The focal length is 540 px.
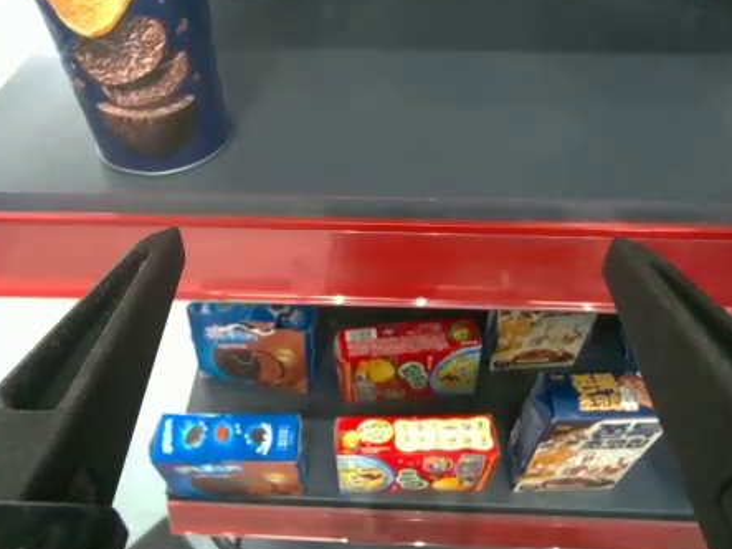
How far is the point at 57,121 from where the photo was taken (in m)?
0.259

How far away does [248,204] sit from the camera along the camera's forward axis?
0.227 m

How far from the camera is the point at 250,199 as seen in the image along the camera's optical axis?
0.743ft

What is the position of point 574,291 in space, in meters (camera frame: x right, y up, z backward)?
(0.090, -0.008, -0.238)

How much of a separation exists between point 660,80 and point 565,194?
0.406 ft

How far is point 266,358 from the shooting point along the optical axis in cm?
57.2

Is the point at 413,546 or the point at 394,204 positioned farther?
the point at 413,546

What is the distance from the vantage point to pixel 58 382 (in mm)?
85

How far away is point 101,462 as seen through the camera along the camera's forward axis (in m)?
0.086

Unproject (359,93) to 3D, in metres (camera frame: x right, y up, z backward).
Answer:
(-0.004, 0.095, -0.284)

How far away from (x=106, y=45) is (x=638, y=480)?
573 mm

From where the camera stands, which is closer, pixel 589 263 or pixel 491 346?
pixel 589 263

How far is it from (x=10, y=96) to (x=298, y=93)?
149mm

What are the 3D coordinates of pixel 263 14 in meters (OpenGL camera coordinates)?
(-0.066, 0.167, -0.347)

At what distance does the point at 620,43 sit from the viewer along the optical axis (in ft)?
1.072

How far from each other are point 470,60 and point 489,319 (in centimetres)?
32.5

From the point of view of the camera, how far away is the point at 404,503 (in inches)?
20.23

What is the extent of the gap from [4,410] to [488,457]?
0.463m

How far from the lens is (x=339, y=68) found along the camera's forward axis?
0.987 feet

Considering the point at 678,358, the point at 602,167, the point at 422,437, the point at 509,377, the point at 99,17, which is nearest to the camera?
the point at 678,358

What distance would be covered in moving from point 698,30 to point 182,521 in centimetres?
59.0

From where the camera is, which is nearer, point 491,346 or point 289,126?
point 289,126

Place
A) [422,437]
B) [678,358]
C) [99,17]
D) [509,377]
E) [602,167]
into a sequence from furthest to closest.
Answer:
[509,377] → [422,437] → [602,167] → [99,17] → [678,358]
